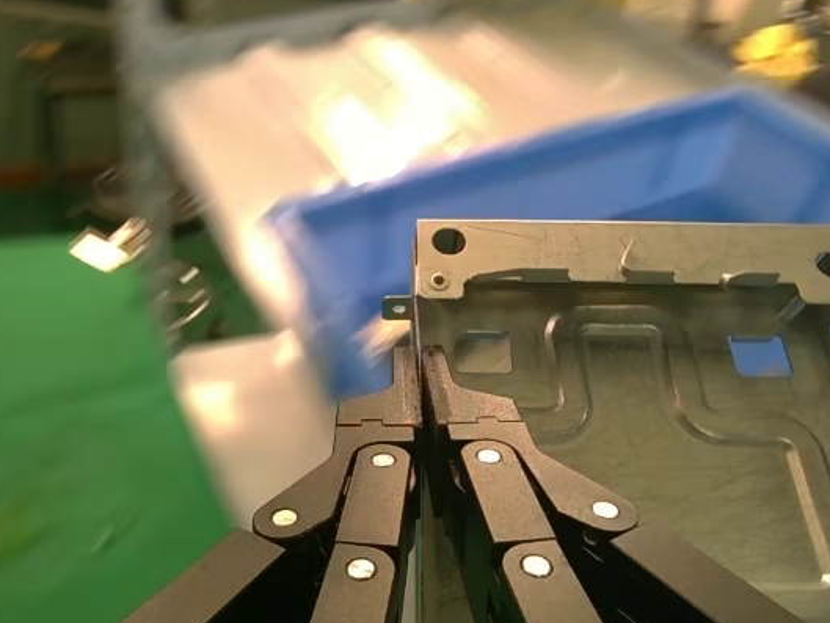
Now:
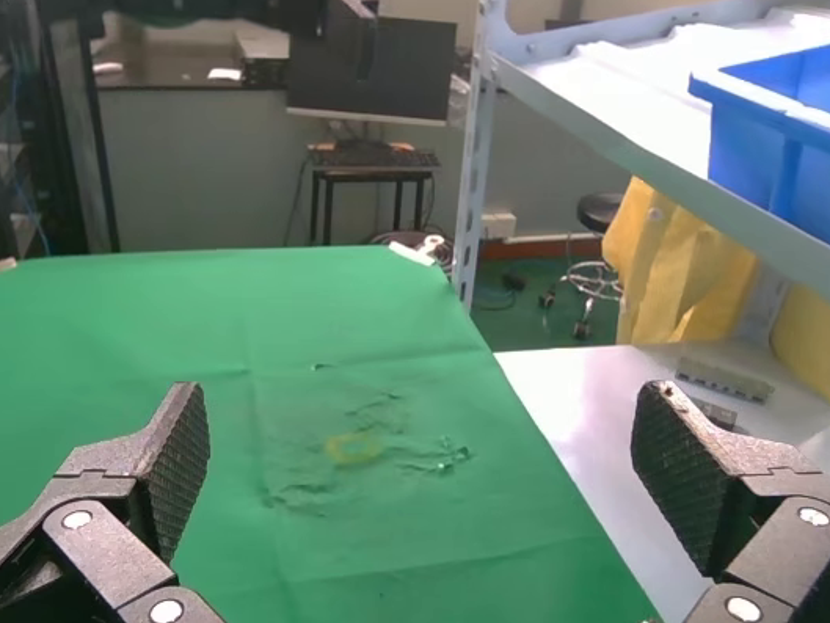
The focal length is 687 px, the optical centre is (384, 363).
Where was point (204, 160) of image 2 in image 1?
out of view
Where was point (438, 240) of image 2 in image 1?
[138, 225]
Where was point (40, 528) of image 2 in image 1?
on the gripper
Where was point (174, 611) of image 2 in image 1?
on the gripper
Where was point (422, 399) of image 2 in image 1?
[91, 452]
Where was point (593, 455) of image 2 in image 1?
[290, 467]
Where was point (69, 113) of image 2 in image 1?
out of view
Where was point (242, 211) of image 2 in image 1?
out of view
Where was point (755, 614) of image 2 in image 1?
on the gripper
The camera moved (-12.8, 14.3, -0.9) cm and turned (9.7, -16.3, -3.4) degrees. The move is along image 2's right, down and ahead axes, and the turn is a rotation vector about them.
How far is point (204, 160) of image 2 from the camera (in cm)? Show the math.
Same point in image 1: out of view, so can't triangulate
Estimated depth ~ 232.4 cm
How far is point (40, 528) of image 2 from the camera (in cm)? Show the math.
Same point in image 1: it moves with the camera, so can't triangulate
Estimated depth ~ 10.2 cm
